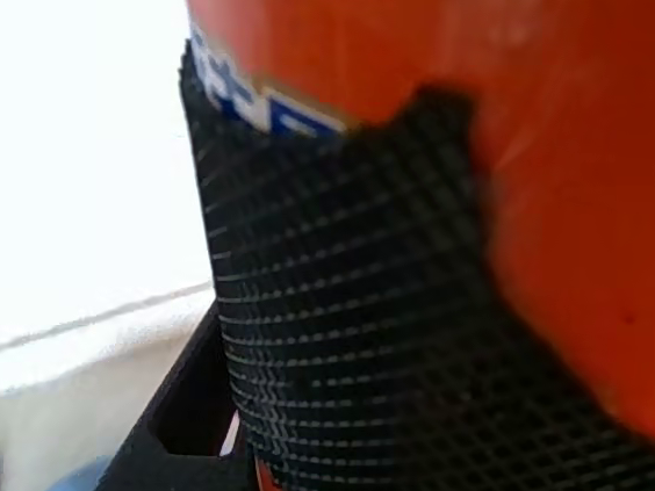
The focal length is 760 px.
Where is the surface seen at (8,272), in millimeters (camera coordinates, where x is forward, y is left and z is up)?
(512, 205, -18)

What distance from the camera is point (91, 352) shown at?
0.586m

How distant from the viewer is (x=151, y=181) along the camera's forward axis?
488mm

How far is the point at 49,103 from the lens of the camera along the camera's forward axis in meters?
0.432

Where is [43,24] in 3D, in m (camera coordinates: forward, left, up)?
(0.399, 0.141, 0.111)

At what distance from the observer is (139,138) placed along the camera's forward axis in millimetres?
463

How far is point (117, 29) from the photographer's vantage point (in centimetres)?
41.1

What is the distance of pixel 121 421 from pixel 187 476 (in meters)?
0.492

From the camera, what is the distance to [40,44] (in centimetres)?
40.6

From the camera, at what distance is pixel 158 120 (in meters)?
0.457

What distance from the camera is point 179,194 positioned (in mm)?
502

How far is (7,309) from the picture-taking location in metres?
0.537

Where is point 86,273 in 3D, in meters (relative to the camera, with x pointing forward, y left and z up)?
(0.532, 0.162, -0.019)
